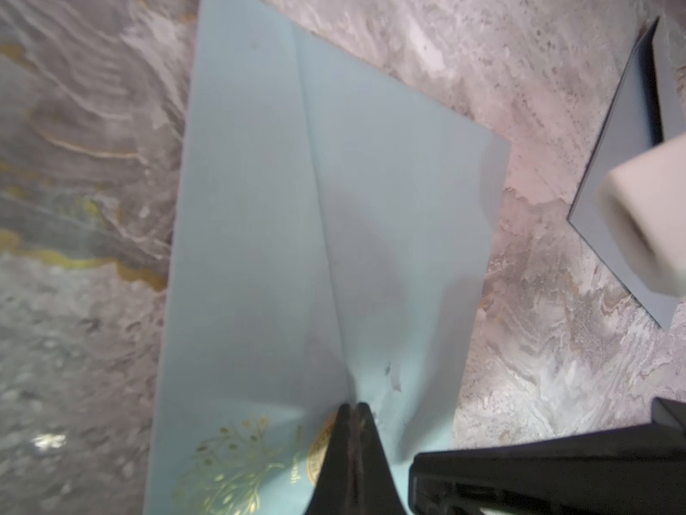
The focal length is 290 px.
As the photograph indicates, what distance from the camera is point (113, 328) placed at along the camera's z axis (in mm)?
66

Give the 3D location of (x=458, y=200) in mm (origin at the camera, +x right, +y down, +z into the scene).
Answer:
(44, -20, 106)

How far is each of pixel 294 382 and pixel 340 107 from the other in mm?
75

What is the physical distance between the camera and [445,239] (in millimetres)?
106

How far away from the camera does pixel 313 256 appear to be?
8.3cm

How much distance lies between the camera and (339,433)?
8.0cm

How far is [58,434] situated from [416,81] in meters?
0.12

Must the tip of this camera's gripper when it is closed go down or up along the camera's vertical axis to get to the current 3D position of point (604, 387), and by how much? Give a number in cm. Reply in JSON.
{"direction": "down", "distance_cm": 4.0}

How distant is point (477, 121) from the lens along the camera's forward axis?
0.341 feet

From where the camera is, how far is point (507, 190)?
0.12 m

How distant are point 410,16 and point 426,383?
0.12 metres

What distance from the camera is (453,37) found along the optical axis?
93mm

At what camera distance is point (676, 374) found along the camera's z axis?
0.958ft

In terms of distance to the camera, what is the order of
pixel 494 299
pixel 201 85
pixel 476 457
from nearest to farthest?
pixel 201 85 → pixel 476 457 → pixel 494 299

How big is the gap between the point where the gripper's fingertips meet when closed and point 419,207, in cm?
6.9

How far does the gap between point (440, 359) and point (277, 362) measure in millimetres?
67

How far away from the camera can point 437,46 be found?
9.0 cm

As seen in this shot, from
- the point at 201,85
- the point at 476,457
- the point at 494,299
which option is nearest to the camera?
the point at 201,85

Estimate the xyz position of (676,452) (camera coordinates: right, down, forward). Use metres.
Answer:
(0.088, 0.048, 0.073)

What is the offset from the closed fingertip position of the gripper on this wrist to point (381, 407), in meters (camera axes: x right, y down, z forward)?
(0.010, 0.002, 0.009)

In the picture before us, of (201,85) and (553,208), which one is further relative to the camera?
(553,208)

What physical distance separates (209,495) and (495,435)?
0.442 feet

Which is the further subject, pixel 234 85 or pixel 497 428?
pixel 497 428

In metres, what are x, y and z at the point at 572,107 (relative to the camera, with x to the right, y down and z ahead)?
(0.107, -0.066, 0.129)

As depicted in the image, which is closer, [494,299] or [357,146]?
[357,146]

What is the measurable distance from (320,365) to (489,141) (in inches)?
3.86

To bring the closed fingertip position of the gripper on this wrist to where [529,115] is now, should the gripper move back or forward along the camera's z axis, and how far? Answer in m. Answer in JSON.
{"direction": "forward", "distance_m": 0.020}
